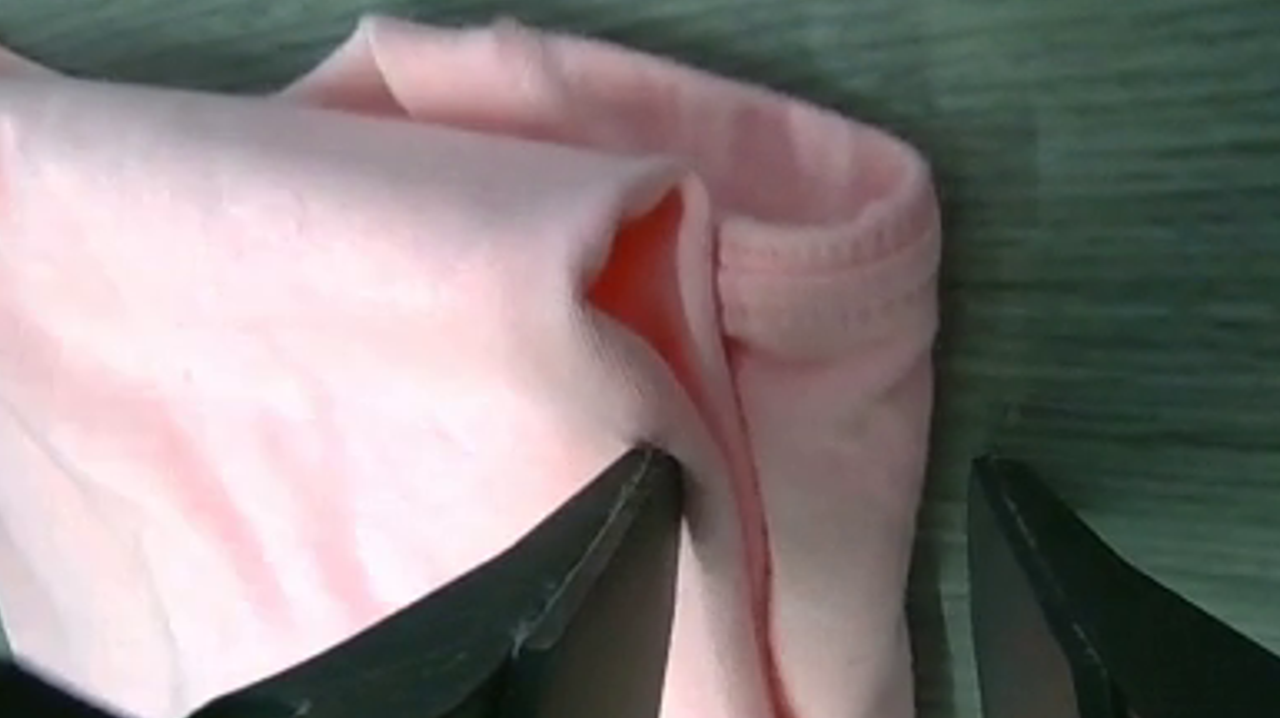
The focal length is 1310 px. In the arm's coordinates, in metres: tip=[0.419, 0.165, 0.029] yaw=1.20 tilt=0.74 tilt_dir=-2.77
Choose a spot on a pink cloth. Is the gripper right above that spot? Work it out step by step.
Pink cloth: at (254, 367)
Spot straight below the gripper: (815, 491)
Error right in the image ≈ -0.081 m
Error up in the image ≈ 0.003 m
Image right, in the arm's axes = (cos(yaw), sin(yaw)) = (cos(1.20), sin(1.20)) = (0.362, 0.932)
Image up, in the arm's axes = (-sin(yaw), cos(yaw)) = (-0.932, 0.362)
Move = error right * image right + error up * image up = -0.081 * (0.362, 0.932) + 0.003 * (-0.932, 0.362) = (-0.032, -0.074) m
Goal = tip + move = (0.419, 0.165) + (-0.032, -0.074) = (0.387, 0.091) m
Length of the move = sqrt((-0.032)^2 + (-0.074)^2) = 0.081 m
Lined up (within 0.02 m)? 0.081 >= 0.02, so no
